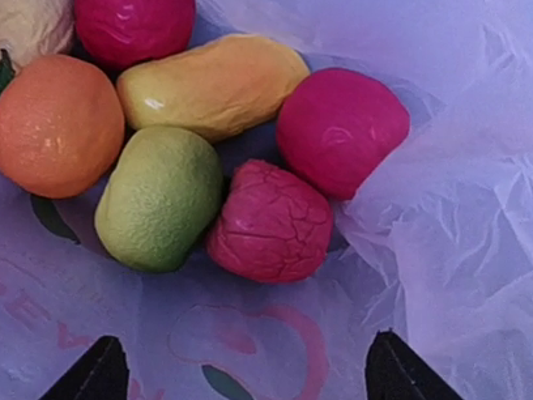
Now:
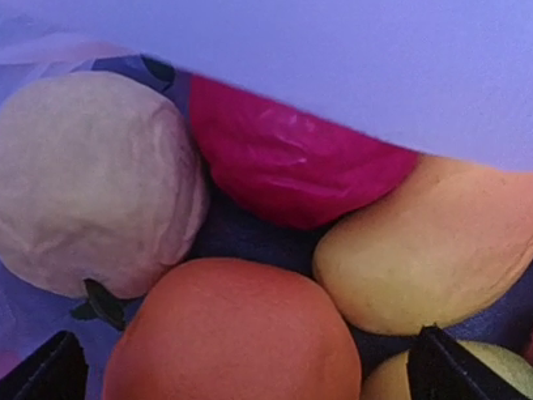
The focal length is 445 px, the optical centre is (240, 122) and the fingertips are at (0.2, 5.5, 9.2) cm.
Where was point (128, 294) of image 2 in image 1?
[19, 66]
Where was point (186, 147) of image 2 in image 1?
[68, 8]
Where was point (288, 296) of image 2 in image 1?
[79, 69]
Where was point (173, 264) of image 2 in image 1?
[46, 57]
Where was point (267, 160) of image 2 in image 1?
[99, 16]
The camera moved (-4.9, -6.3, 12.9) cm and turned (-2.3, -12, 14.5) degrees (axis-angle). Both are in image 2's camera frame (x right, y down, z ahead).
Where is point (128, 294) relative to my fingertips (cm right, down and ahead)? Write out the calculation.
In image 1: (19, 66)
Lens distortion: noticeable, but triangulation still works here
With the camera's turn undone = (19, 66) rotated by (2.3, 12, -14.5) degrees = (116, 95)
Disparity in y = 95 - 294 = -199 px
Pixels from centre = 95 - 122 = -27 px
Depth = (focal length * move down - pixels from centre * move ahead) / disparity = (445 * (-6.3) - (-27) * 12.9) / (-199) = (-2803.5 - (-348.3)) / (-199) = -2455.2 / (-199) = 12.3 cm
Right of the camera: about -3.3 cm
Down from the camera: about 5.1 cm
Offset = (right, down, depth) - fingertips = (-3.3, 5.1, 12.3) - (0.2, 5.5, 9.2) = (-3.5, -0.4, 3.1) cm
Between the fingers? no
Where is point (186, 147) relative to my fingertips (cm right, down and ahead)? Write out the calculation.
In image 1: (68, 8)
Lens distortion: too large to triangulate
Depth: about 12.7 cm
Right of the camera = (x - centre x) * depth / focal length = (186 - 240) * 12.7 / 445 = -1.5 cm
Down from the camera = (y - centre y) * depth / focal length = (147 - 122) * 12.7 / 445 = 0.7 cm
Offset = (right, down, depth) - fingertips = (-1.5, 0.7, 12.7) - (0.2, 5.5, 9.2) = (-1.7, -4.8, 3.5) cm
Between the fingers? no
